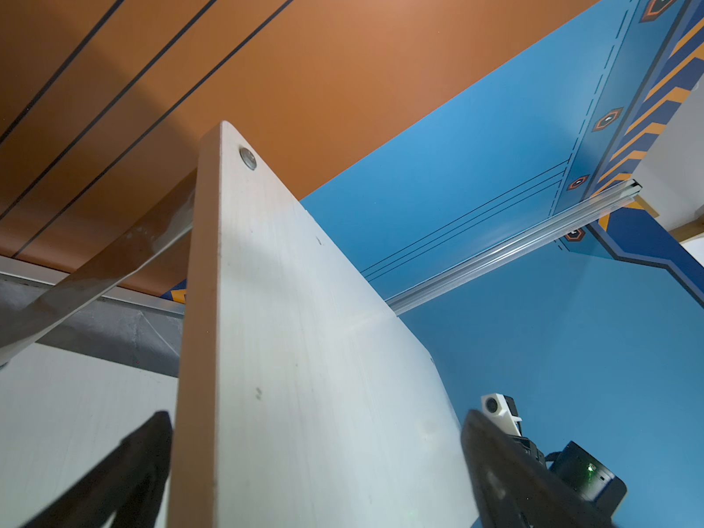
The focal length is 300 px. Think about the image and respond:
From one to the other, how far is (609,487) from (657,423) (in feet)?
1.216

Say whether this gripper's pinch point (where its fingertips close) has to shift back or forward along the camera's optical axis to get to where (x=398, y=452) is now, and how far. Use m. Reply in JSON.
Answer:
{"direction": "forward", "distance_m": 0.083}

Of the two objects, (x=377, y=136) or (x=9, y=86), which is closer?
(x=9, y=86)

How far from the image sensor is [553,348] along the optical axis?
798 mm

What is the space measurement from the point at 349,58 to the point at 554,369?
0.816m

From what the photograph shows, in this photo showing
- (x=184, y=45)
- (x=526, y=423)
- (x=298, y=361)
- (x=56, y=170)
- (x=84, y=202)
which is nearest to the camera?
(x=298, y=361)

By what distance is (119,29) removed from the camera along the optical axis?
8.18 inches

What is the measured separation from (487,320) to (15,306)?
0.947 metres

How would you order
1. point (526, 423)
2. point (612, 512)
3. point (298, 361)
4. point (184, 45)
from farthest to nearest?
point (526, 423), point (612, 512), point (184, 45), point (298, 361)

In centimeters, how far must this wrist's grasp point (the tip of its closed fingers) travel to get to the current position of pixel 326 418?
2.5

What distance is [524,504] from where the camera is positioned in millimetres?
76

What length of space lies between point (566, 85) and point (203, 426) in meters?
0.578

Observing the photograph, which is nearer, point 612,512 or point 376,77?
point 376,77

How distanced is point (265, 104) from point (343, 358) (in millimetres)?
265

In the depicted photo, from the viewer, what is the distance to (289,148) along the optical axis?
0.359 metres

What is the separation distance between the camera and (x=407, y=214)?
1.935 feet

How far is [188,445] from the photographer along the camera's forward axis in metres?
0.069

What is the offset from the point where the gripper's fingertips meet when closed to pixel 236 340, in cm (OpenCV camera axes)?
(-2.5, -2.7, -0.4)

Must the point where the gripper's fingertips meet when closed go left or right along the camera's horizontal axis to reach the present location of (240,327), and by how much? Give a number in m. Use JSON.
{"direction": "left", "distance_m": 0.025}

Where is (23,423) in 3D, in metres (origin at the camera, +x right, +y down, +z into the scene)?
(-0.276, 0.126, 0.221)

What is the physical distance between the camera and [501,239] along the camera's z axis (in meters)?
0.863

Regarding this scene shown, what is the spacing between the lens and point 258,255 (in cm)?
12.6

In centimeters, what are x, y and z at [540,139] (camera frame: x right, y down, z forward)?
(31.5, -19.8, 53.8)

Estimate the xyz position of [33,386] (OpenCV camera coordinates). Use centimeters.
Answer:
(-28.6, 10.3, 23.6)

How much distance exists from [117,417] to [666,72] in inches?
34.69

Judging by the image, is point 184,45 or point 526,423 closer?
point 184,45

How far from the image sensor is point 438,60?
0.341 metres
